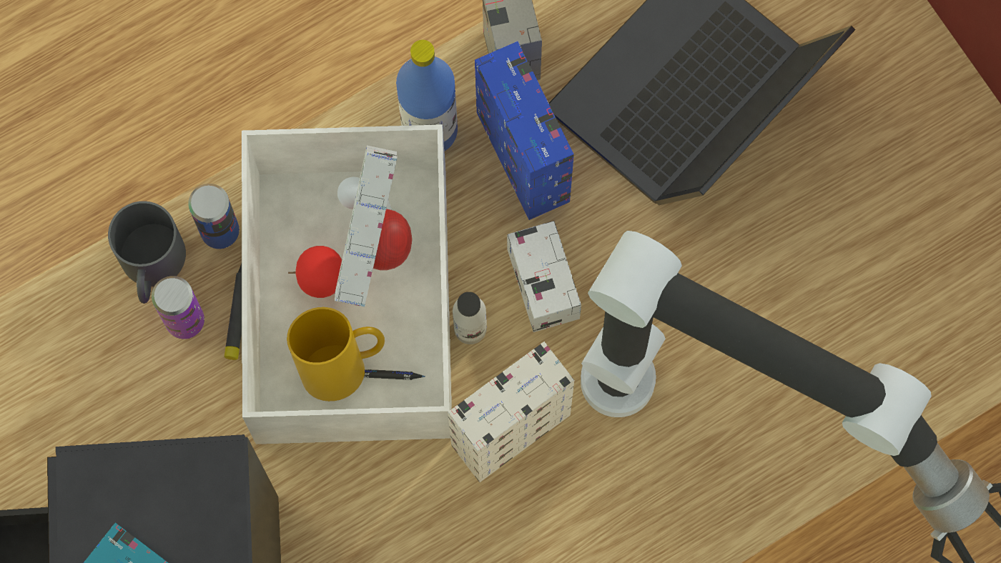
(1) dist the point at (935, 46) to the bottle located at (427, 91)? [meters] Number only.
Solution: 0.74
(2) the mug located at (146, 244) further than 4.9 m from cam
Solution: No.
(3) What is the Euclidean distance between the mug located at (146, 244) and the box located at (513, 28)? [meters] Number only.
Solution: 0.58
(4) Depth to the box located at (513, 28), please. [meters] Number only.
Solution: 3.18
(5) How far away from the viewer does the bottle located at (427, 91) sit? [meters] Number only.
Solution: 3.09
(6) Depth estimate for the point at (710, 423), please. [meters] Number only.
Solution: 3.19
